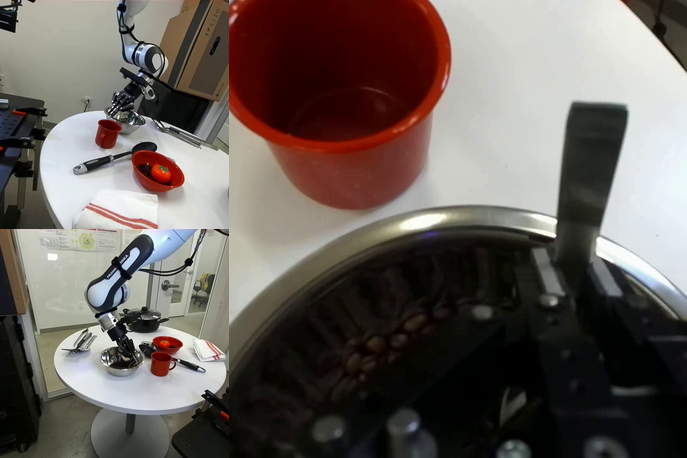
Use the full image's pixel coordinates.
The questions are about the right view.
<question>Is the surface at 465,316 in excess of 8.8 cm from the lens? Yes or no?</question>
<answer>yes</answer>
<question>Okay, the surface at 659,147 versus the spoon @ 591,171: which one's closer to the camera?</question>
<answer>spoon @ 591,171</answer>
<question>Distance of the red cup @ 355,153 from the lens in centimetres? Leave out the unit.</question>
<answer>17.5</answer>
<question>Okay, the surface at 278,230 versus the surface at 643,433: which one's closer to the camera?</question>
<answer>surface at 643,433</answer>
<question>Which object has the greater depth, the surface at 245,333 or the surface at 541,167?</question>
<answer>surface at 541,167</answer>
